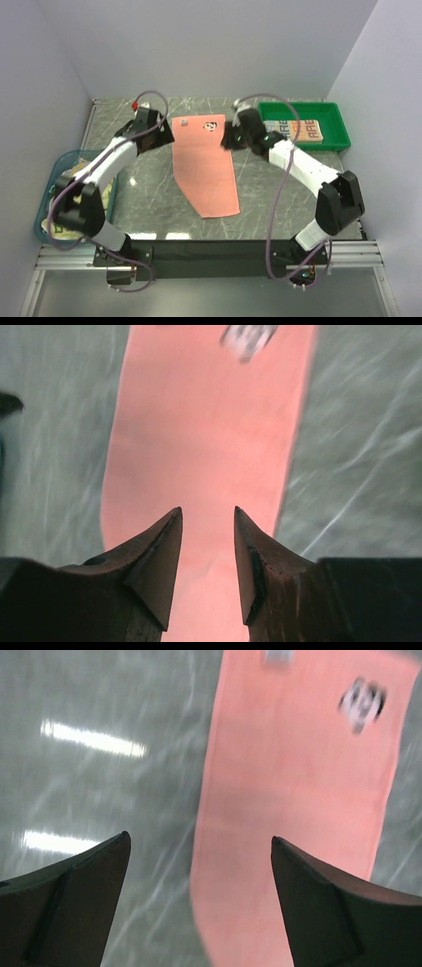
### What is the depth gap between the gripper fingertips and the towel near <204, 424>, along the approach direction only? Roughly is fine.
The forward distance from the fingertips along the approach axis to the towel near <204, 424> is 186 millimetres.

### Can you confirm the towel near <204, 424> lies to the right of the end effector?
No.

